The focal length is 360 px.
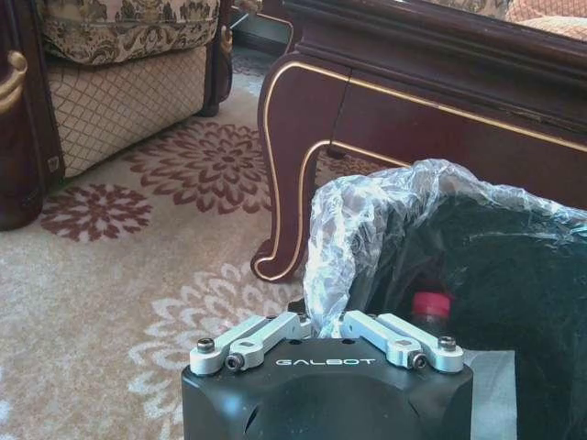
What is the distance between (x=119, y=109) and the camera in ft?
2.79

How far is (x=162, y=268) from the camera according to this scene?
2.253ft

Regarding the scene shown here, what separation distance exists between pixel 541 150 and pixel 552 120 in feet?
0.13

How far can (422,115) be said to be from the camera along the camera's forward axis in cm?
47.3

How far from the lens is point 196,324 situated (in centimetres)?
60.1

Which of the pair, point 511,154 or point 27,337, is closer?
point 511,154

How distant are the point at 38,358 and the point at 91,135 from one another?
1.614 feet

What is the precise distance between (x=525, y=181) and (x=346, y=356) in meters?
0.45

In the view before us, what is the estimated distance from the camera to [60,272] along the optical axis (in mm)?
627

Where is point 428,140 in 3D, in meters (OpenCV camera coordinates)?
(0.180, -0.114, 0.487)

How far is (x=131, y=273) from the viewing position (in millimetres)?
660

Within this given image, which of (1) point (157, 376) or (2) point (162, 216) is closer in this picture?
(1) point (157, 376)

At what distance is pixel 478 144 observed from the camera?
0.47 meters

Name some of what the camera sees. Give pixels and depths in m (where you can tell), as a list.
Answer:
- curved table leg (287, 192): 0.603 m
- trash bin (477, 274)
- red cap (432, 305)

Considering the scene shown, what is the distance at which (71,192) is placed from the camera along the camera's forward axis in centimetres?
81.2

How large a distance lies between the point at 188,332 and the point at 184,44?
737 mm

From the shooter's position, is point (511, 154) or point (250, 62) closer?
point (511, 154)

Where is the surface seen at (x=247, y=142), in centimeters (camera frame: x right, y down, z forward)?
(-16.4, -28.3, 123.3)
